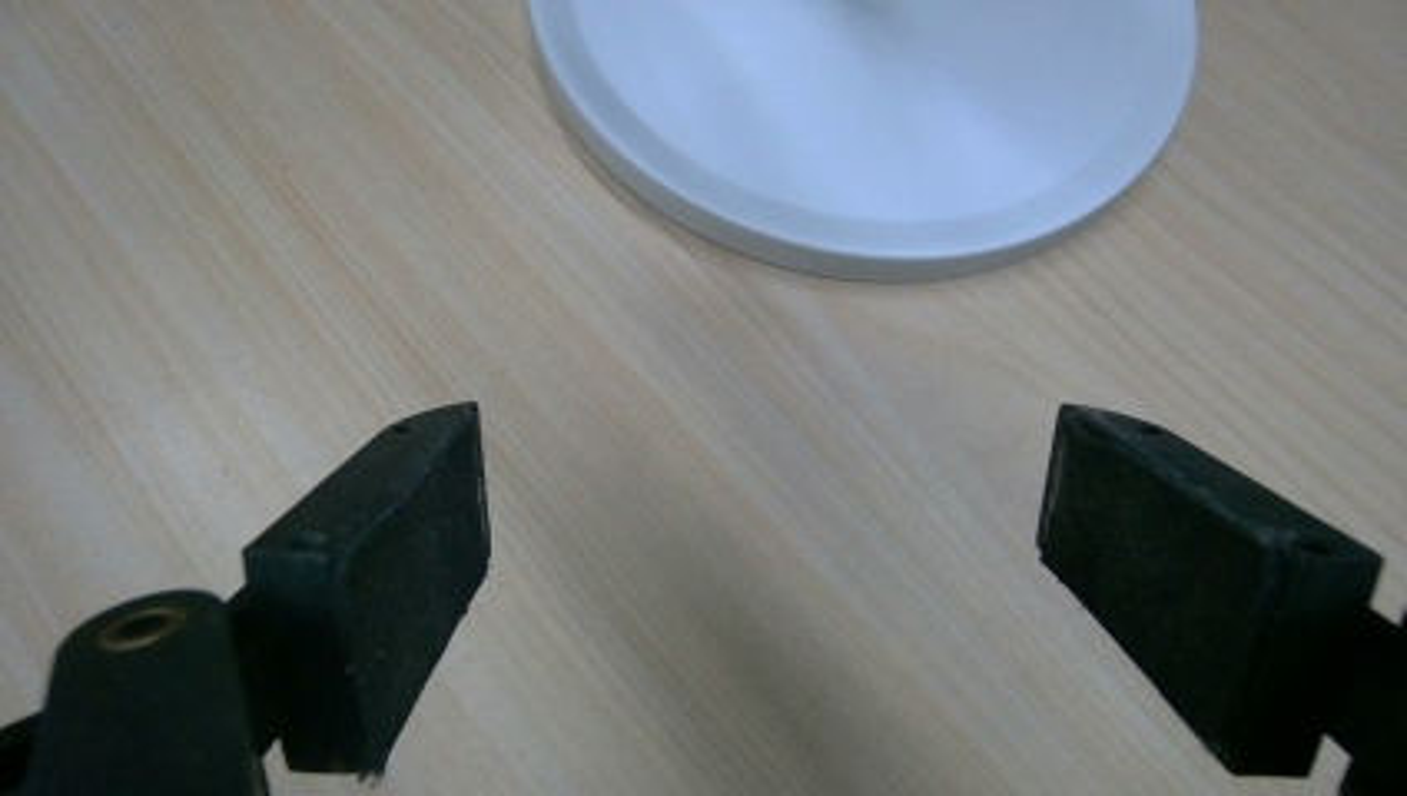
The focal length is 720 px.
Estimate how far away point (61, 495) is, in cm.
16.8
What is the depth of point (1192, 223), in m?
0.213
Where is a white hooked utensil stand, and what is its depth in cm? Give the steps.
Location: (864, 134)
Edge pixels: (582, 140), (1166, 140)
Apparent size = 1166 - 582 = 584 px
Actual size: about 16.9 cm
Distance = focal length * actual size / apparent size = 720 * 16.9 / 584 = 20.8 cm
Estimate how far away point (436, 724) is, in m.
0.158
